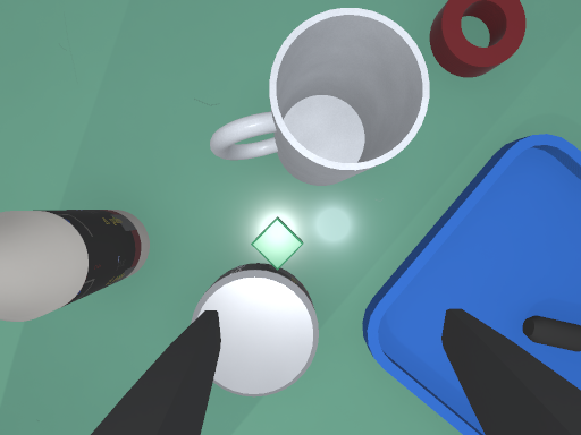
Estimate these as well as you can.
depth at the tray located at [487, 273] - 25.1 cm
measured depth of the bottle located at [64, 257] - 15.3 cm
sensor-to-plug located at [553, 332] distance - 23.6 cm
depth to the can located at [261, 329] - 21.6 cm
